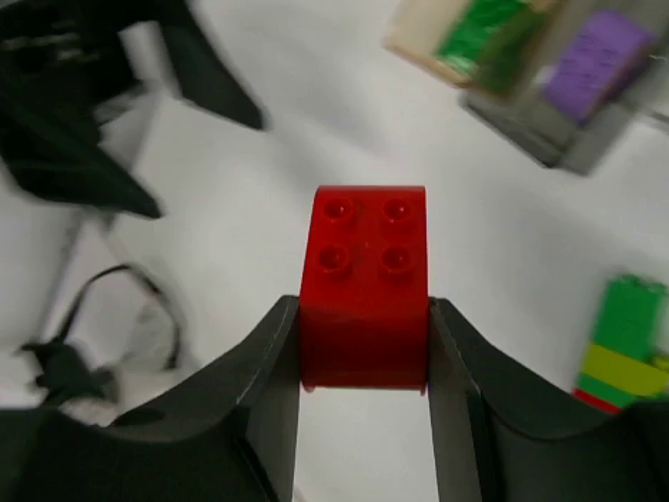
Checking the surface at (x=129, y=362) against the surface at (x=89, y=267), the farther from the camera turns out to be the surface at (x=89, y=267).
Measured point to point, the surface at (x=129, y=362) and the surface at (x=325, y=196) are 55.6 cm apart.
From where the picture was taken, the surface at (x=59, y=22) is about 29.2 cm away.
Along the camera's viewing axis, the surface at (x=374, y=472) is 45.1 cm out.
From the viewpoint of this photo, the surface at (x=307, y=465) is 49.8 cm away.
